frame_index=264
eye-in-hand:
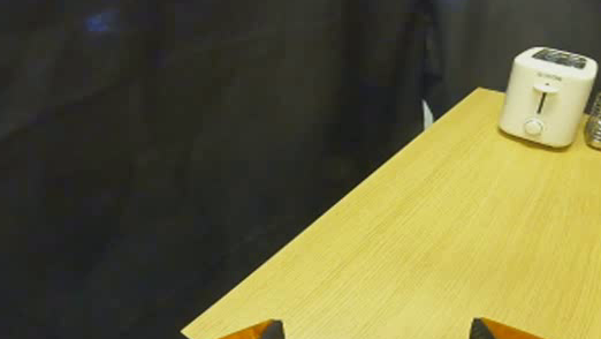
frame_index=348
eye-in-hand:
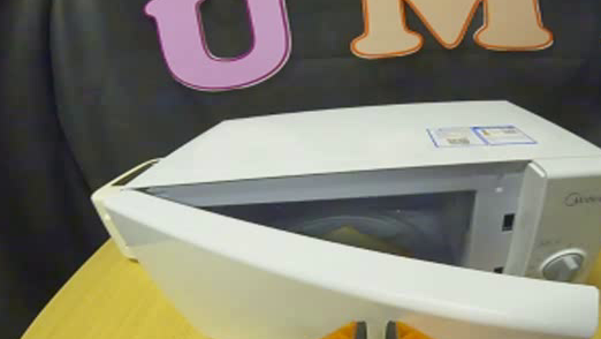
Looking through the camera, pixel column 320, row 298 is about 0.165 m away.
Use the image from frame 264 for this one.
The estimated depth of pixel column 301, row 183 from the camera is 0.579 m.
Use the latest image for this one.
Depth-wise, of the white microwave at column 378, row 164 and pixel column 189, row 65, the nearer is the white microwave at column 378, row 164.
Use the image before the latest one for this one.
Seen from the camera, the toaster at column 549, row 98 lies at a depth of 0.412 m.
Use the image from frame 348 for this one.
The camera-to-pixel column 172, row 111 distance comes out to 0.713 m.
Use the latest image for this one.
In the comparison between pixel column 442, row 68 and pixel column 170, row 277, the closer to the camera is pixel column 170, row 277.
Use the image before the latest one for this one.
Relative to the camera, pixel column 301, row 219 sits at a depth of 0.613 m.
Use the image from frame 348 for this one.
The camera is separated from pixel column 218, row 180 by 0.274 m.
